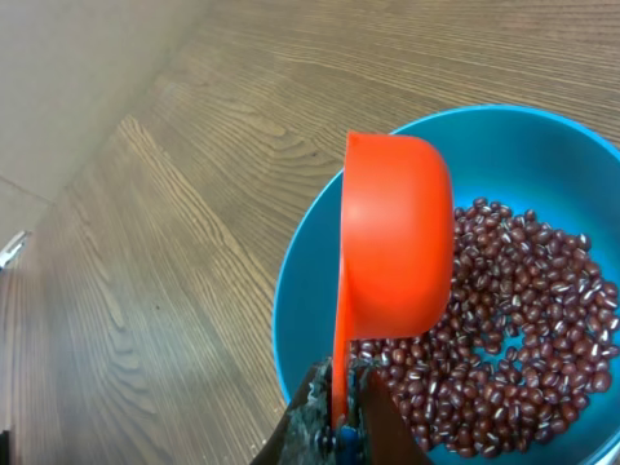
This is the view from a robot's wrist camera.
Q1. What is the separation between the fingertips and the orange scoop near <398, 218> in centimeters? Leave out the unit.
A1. 4.0

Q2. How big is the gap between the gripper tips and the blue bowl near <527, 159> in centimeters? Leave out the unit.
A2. 15.3

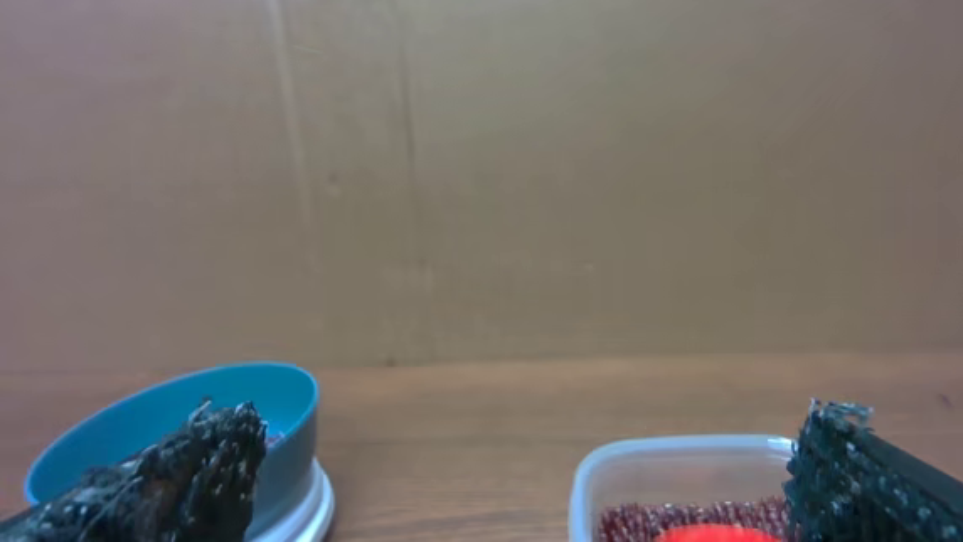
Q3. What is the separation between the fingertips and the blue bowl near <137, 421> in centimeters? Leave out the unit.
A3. 45.0

